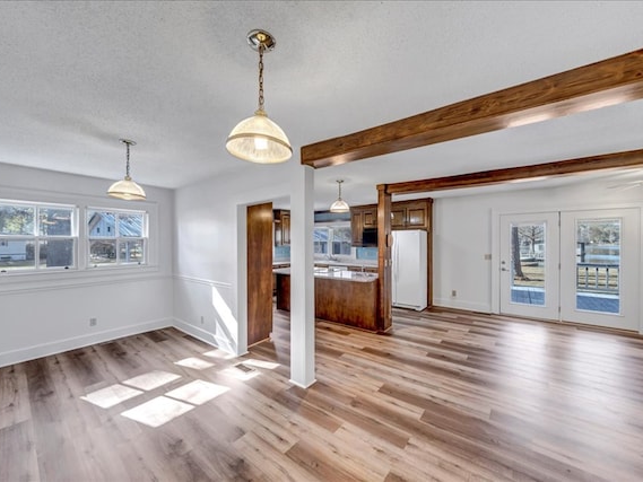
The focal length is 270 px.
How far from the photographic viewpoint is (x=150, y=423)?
2.30 metres

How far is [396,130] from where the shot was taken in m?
2.19

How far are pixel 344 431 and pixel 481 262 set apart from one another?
478 cm

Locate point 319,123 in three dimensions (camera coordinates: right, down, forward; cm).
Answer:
(-2, -98, 226)

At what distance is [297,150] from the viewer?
2833mm

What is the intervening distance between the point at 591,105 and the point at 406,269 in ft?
14.0

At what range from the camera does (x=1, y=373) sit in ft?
10.6

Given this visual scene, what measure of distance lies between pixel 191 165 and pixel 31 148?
4.87ft

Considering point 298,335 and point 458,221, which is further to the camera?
point 458,221

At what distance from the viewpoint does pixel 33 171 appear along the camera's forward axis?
3.63 m

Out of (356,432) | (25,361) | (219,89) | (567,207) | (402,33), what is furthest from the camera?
(567,207)

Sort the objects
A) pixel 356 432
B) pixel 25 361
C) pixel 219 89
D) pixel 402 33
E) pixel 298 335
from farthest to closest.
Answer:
pixel 25 361 → pixel 298 335 → pixel 356 432 → pixel 219 89 → pixel 402 33

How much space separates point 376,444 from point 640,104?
3.18 m

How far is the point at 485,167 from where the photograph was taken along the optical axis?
145 inches

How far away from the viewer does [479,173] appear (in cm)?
395

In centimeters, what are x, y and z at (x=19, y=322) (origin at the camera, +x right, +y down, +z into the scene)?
(-385, 104, 355)

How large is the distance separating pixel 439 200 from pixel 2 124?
21.5 ft

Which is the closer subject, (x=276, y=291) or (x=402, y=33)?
(x=402, y=33)

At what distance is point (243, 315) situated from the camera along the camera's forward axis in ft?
12.1

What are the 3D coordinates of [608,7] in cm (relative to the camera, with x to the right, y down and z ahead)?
(121, -99, 112)

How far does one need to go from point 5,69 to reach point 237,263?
2.52 m

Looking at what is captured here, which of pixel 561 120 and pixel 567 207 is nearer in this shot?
pixel 561 120

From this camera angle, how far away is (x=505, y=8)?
1132 millimetres
